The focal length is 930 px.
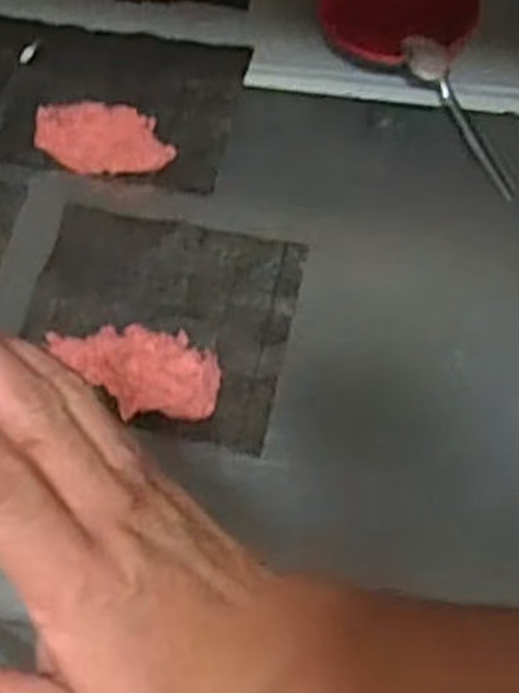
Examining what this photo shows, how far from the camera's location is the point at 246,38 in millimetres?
841

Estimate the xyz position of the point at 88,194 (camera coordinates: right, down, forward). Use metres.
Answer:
(-0.141, -0.125, 0.749)

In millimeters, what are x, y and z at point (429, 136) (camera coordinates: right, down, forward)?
(141, -176, 783)

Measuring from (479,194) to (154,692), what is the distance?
0.577 metres

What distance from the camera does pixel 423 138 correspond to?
784 mm

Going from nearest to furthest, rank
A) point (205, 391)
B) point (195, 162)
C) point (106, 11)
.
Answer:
1. point (205, 391)
2. point (195, 162)
3. point (106, 11)

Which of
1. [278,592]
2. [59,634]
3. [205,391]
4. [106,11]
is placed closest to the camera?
[59,634]

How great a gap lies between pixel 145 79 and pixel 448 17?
0.269m

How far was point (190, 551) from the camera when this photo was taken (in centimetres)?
30.1

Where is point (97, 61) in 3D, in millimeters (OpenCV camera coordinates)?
(-148, -261, 827)

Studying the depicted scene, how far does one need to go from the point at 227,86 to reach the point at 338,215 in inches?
6.03

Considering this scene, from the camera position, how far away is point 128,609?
0.908 ft

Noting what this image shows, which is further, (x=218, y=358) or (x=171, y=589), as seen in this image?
(x=218, y=358)

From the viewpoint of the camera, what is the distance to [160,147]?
30.00 inches

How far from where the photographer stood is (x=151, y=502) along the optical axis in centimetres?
30.0

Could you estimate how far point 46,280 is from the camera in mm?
720

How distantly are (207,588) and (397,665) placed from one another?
77 millimetres

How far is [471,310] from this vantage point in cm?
74.0

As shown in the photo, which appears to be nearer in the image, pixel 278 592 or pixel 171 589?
pixel 171 589

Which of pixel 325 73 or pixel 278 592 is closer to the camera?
pixel 278 592

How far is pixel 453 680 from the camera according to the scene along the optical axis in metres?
0.330

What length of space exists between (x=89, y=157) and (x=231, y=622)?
543 mm

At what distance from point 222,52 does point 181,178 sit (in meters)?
0.150
